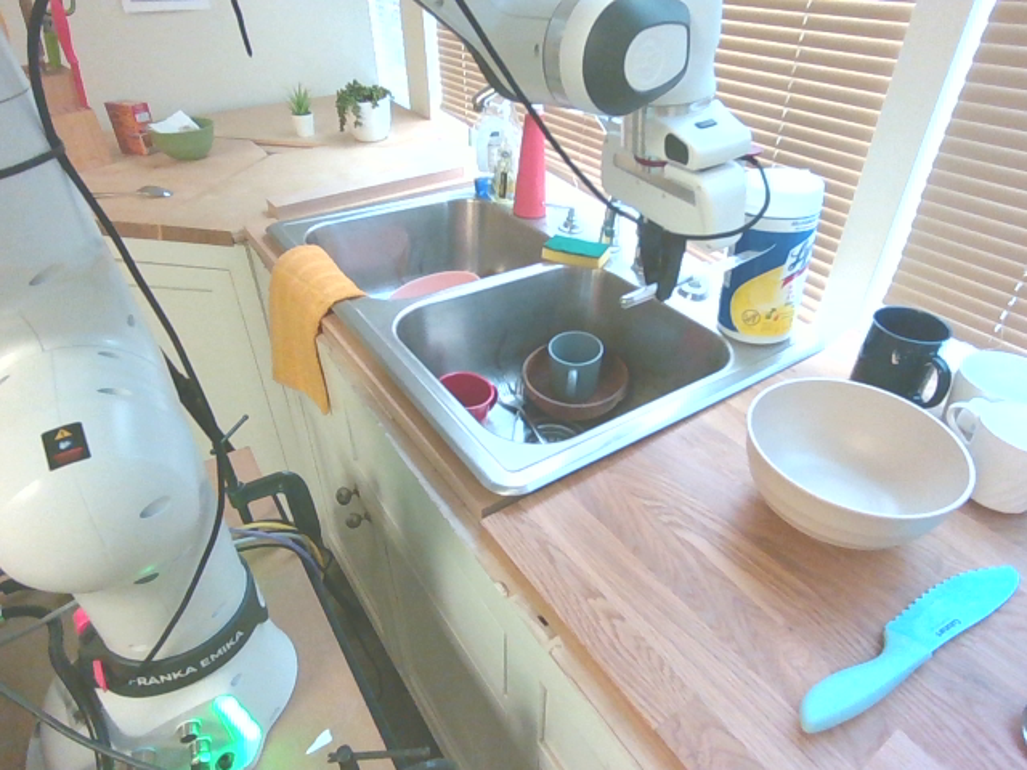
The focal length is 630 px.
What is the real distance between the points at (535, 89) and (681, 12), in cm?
12.8
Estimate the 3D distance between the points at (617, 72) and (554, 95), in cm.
6.6
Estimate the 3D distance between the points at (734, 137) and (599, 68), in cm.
15.2
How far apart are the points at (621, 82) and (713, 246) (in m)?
0.181
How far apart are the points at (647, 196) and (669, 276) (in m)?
0.095
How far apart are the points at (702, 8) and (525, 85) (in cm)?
15.5
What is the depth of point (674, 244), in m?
0.670
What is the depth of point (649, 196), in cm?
65.4
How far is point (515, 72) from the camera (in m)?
0.547
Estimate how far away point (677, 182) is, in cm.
60.6
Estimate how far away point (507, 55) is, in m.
0.543
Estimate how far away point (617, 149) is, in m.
0.685
